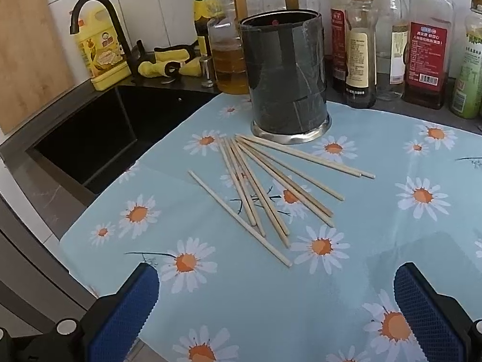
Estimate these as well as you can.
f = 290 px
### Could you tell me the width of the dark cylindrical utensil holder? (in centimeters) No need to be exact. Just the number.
10

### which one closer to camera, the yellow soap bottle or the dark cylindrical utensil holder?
dark cylindrical utensil holder

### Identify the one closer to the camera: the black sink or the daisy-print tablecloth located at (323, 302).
daisy-print tablecloth

